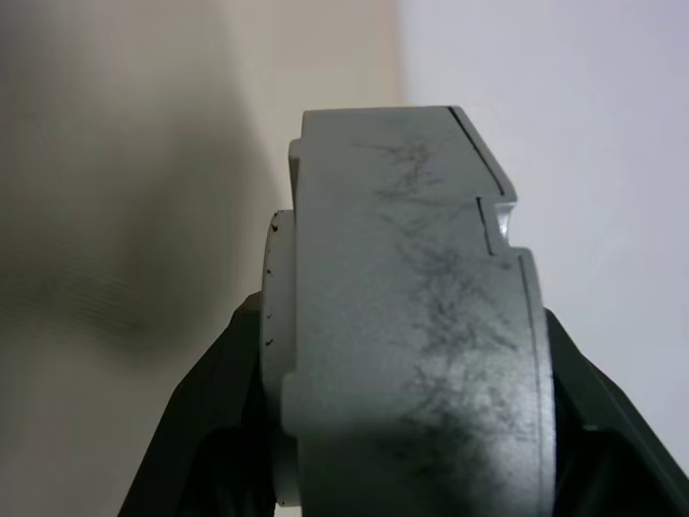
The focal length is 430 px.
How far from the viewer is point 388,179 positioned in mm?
68

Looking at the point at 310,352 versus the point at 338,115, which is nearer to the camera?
the point at 310,352

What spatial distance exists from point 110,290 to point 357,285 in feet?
0.216

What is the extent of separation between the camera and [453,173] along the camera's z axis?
0.069m

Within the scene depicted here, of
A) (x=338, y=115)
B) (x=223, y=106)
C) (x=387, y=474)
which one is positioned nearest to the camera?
(x=387, y=474)

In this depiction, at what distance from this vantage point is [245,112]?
0.166m

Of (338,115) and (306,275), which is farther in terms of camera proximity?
(338,115)

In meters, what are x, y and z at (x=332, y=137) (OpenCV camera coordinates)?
(-0.002, -0.022, 0.076)

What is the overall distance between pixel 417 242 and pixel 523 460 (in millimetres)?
32

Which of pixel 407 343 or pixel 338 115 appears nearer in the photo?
pixel 407 343

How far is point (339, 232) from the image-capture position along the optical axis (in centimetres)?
6.2

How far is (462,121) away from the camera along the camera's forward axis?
8.1cm

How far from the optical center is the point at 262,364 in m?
0.065

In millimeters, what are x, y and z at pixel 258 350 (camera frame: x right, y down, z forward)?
(-14, 15, 68)

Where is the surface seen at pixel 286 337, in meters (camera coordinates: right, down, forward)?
(-0.009, 0.012, 0.065)

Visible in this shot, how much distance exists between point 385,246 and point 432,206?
0.010 m

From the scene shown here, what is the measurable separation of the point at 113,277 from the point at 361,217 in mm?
65

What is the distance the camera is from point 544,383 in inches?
2.22

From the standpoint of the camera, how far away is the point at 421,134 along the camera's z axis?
0.254 ft

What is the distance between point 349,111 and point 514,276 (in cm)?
4.6

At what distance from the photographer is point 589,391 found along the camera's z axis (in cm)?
6.4

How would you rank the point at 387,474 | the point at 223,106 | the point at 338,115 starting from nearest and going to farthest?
the point at 387,474, the point at 338,115, the point at 223,106

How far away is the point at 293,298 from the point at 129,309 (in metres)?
0.051
